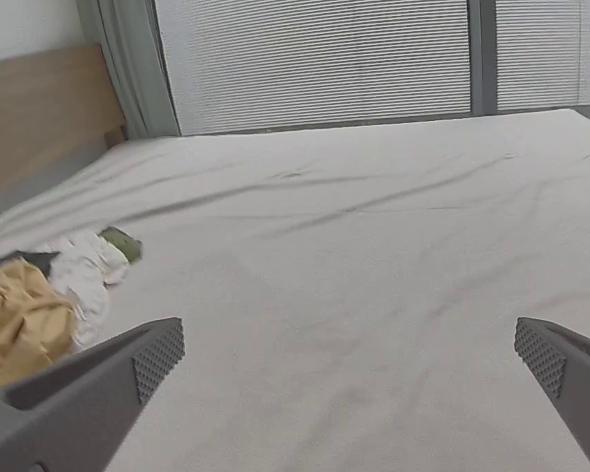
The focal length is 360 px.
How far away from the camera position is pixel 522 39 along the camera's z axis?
106.1 centimetres

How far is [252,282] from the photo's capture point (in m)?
0.63

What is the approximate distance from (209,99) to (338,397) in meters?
1.47

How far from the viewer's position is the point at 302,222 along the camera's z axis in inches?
30.26

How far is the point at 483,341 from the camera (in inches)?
16.86

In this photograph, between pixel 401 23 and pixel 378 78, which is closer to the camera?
pixel 401 23

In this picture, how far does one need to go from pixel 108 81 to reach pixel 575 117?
1967mm

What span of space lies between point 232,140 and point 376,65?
0.67 meters

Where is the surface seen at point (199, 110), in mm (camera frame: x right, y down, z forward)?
(-462, -569, 1596)

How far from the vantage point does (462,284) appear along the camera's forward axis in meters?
0.52

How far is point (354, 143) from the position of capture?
1145 millimetres

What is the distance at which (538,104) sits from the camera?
1.18 m

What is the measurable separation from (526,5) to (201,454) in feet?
5.21

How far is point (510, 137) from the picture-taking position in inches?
37.99

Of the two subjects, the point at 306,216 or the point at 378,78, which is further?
the point at 378,78

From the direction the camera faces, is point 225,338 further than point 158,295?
No

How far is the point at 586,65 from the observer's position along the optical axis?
1.03 meters

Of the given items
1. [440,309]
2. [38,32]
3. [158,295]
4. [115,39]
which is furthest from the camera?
[115,39]

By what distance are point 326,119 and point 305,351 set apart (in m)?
1.21

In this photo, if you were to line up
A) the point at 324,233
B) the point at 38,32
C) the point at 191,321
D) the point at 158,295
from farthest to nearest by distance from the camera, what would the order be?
the point at 38,32 > the point at 324,233 > the point at 158,295 > the point at 191,321

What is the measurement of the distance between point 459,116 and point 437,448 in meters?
1.39

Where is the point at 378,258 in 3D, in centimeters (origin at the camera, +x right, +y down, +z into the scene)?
(14.3, 4.2, 62.1)

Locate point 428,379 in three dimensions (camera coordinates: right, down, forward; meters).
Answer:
(0.152, 0.176, 0.407)
